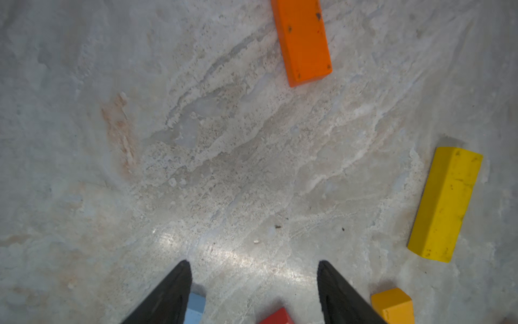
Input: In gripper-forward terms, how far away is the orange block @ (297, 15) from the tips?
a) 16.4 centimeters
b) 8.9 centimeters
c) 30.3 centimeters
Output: b) 8.9 centimeters
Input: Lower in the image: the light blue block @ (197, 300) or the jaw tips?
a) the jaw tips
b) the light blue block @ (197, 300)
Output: b) the light blue block @ (197, 300)
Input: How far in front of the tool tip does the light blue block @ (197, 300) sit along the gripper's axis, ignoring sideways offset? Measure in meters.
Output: 0.020 meters.
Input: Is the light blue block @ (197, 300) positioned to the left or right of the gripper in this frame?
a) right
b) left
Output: b) left
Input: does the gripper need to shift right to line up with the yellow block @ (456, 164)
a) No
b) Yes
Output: b) Yes
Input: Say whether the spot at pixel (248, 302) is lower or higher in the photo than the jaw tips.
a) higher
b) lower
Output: b) lower
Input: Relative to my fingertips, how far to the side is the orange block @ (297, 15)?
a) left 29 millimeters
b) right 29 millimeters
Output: b) right 29 millimeters
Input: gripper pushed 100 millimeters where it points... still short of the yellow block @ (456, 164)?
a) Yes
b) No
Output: b) No
